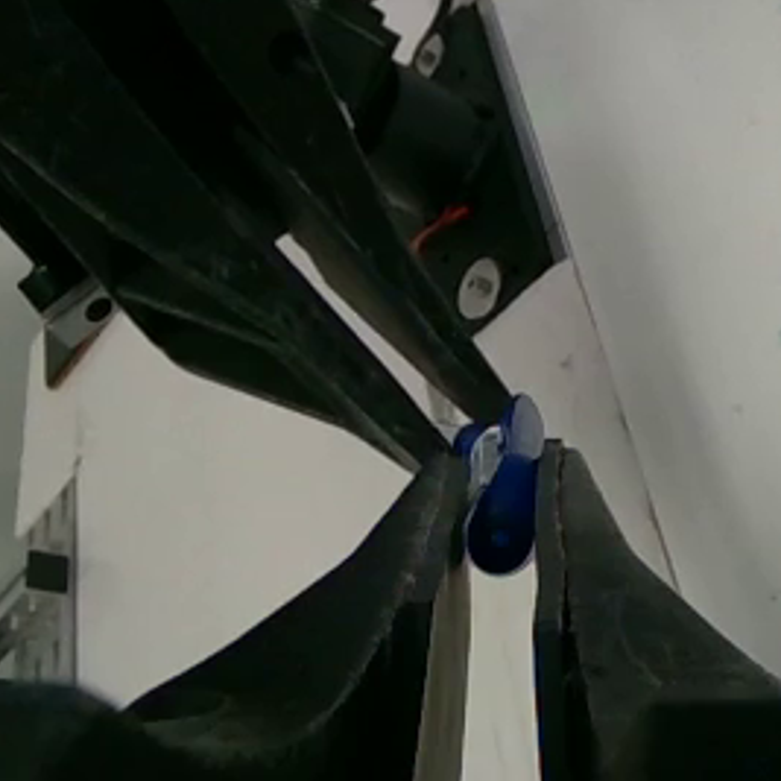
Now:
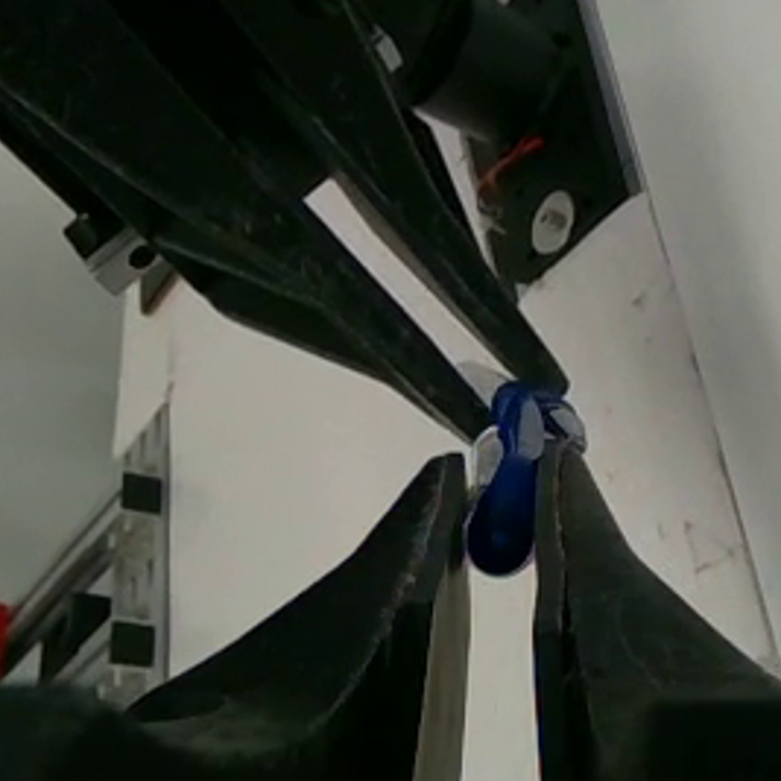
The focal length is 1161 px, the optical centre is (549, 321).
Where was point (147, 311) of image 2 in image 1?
[53, 385]
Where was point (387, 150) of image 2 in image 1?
[358, 202]
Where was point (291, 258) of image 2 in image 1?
[266, 303]
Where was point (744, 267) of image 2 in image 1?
[670, 328]
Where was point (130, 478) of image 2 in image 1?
[35, 556]
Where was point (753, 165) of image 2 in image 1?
[675, 231]
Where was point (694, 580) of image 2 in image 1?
hidden
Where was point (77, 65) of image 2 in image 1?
[70, 118]
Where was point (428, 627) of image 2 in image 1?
on the gripper
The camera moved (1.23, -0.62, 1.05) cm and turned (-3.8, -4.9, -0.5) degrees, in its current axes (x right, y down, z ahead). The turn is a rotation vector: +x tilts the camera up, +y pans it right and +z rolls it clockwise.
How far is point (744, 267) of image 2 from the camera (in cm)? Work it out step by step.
Same point in image 1: (670, 328)
Lens distortion: small
Corrected for the turn = (670, 328) rotated by (3.8, 4.9, 0.5) degrees = (772, 252)
Shift in x = 772 − 744 = 28 px
Pixels from centre = 772 − 549 = 223 px
Depth = (focal length × move right − pixels from centre × move ahead) ÷ shift = (1161 × 1.23 − 223 × 1.05) ÷ 28 = (1428.03 − 234.15) ÷ 28 = 1193.88 ÷ 28 = 42.6 cm
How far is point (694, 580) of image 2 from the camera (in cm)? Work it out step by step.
Same point in image 1: hidden, so can't triangulate
Estimated depth ≈ 39.8 cm
